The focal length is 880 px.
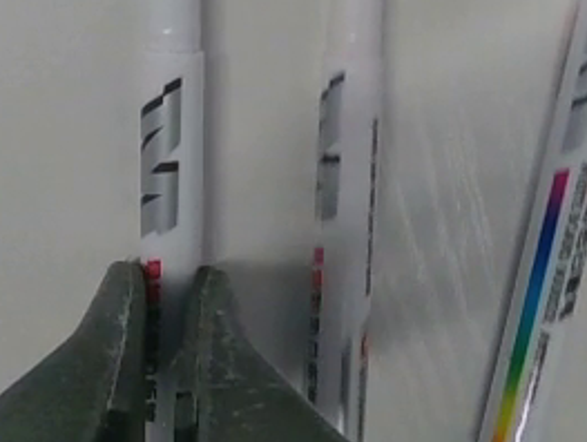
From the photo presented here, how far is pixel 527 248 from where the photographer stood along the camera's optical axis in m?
0.159

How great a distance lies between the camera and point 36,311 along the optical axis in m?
0.148

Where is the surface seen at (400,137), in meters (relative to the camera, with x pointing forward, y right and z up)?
(0.150, 0.018, 0.014)

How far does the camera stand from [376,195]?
0.150m

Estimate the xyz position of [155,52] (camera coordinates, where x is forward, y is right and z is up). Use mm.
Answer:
(133, -21, 26)

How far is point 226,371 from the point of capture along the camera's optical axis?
9.6 cm

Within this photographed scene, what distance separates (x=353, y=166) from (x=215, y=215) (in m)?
0.025

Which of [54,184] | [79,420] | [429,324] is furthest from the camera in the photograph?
[429,324]

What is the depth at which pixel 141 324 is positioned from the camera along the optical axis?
0.112 meters

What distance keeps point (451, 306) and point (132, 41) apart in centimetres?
7.4

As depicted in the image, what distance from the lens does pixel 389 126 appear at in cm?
14.9

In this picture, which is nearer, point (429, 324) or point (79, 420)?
point (79, 420)

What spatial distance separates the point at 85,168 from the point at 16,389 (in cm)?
5.8

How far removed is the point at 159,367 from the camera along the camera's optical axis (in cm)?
9.7

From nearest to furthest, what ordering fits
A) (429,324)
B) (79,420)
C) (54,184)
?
(79,420) → (54,184) → (429,324)

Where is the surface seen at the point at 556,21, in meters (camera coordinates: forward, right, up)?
(0.149, 0.044, 0.033)

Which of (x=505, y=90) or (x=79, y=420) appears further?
(x=505, y=90)

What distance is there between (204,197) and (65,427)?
2.79 inches

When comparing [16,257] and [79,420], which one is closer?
[79,420]

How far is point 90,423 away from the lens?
0.081 metres

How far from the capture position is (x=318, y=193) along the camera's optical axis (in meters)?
0.149

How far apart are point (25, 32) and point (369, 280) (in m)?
0.071

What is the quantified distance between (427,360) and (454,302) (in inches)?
0.47
